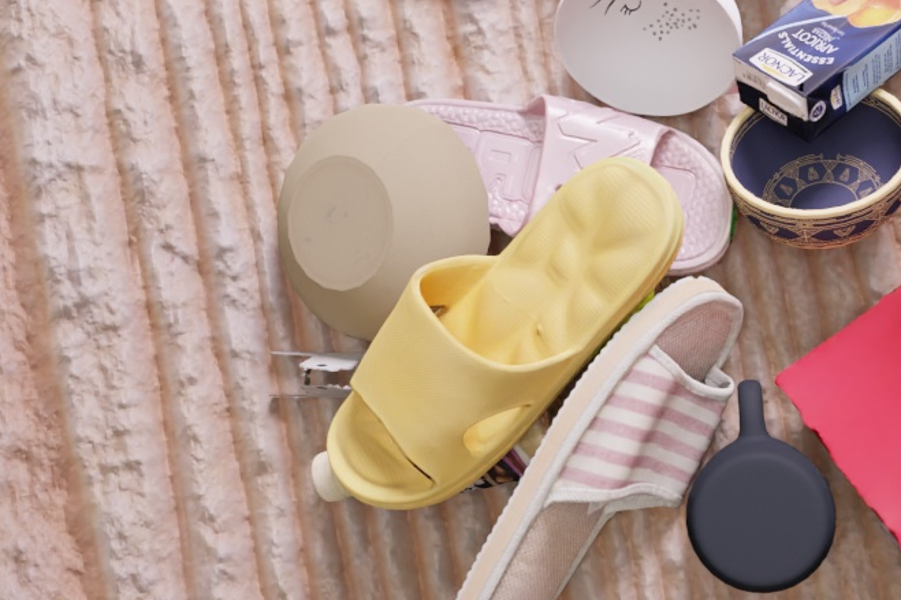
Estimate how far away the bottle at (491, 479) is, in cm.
78.0
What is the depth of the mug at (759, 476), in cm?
72.9
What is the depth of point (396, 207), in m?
0.749
